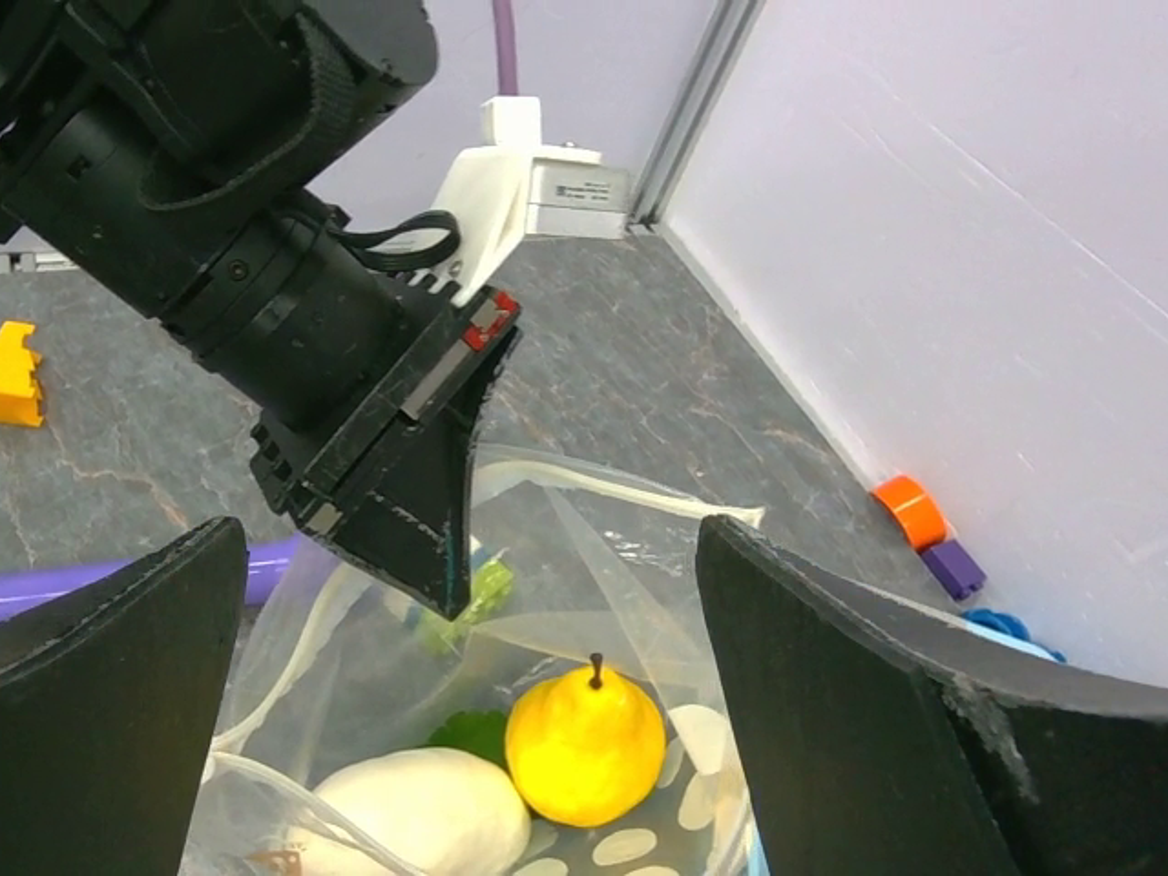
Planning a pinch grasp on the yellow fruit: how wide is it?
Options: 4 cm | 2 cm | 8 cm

8 cm

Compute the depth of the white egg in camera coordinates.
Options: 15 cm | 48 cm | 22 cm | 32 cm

32 cm

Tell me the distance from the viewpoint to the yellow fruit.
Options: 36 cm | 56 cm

36 cm

